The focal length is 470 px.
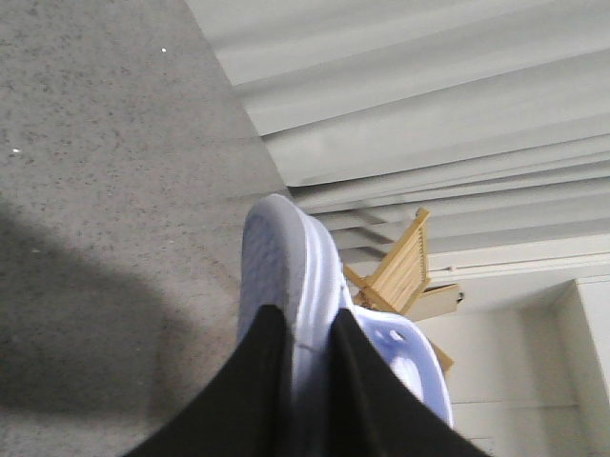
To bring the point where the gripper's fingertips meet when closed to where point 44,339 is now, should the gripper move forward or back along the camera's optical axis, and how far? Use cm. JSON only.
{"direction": "forward", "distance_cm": 17.2}

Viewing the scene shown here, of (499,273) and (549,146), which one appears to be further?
(499,273)

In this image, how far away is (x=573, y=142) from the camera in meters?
0.87

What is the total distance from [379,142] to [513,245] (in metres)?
0.62

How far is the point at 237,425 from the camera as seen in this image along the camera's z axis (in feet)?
0.22

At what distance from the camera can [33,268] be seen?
0.29 m

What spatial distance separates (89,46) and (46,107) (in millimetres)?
81

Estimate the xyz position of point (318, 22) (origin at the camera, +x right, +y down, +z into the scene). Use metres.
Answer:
(0.017, -0.242, 0.611)

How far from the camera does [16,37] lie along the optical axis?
297mm

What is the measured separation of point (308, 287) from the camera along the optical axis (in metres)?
0.10

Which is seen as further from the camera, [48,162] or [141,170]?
[141,170]

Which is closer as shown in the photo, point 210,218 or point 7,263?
point 7,263

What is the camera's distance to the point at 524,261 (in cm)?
133.4

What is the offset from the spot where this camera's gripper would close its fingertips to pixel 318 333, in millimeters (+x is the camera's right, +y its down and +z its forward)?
(3, -7, -18)

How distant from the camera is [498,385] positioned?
1690 mm

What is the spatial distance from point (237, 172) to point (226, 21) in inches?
7.88

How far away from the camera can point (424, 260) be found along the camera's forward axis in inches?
46.35

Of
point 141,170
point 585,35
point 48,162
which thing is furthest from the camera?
point 585,35

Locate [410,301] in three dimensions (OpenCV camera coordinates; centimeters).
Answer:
(28.2, 24.7, 126.7)

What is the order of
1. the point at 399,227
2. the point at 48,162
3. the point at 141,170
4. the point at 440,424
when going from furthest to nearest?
the point at 399,227, the point at 141,170, the point at 48,162, the point at 440,424

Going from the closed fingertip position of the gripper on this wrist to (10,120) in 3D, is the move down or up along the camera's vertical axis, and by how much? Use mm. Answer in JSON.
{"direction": "up", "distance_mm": 86}

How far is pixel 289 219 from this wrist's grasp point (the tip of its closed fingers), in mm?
31

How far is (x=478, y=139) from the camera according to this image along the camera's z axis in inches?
32.79

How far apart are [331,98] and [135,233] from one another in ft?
1.37

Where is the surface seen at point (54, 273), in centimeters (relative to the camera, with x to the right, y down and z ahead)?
(-16.0, 4.1, 30.2)

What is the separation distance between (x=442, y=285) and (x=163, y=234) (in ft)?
3.93

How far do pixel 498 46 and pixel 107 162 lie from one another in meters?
0.55
